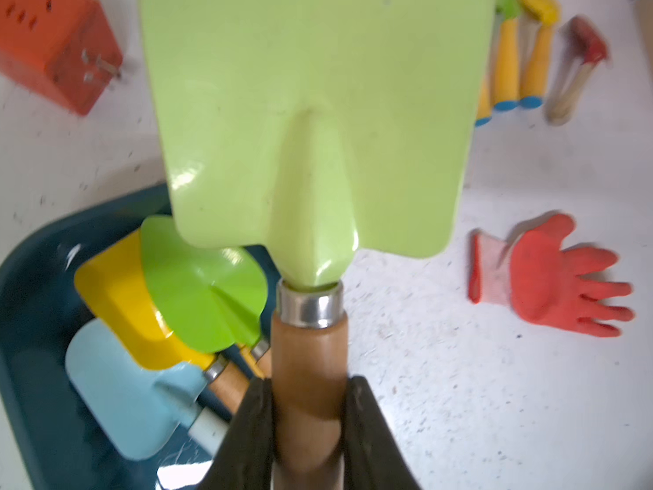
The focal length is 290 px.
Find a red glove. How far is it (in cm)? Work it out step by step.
Location: (527, 274)
Edge pixels: (543, 324), (566, 215)
Size in the image = √((566 − 543)² + (324 − 215)²) = 111 px
Physical size ≈ 12.5 cm
Distance from the camera = focal length × physical size ÷ size in the image = 290 × 12.5 ÷ 111 = 32.7 cm
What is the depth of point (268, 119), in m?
0.07
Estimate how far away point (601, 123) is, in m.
0.42
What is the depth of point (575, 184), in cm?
38.7
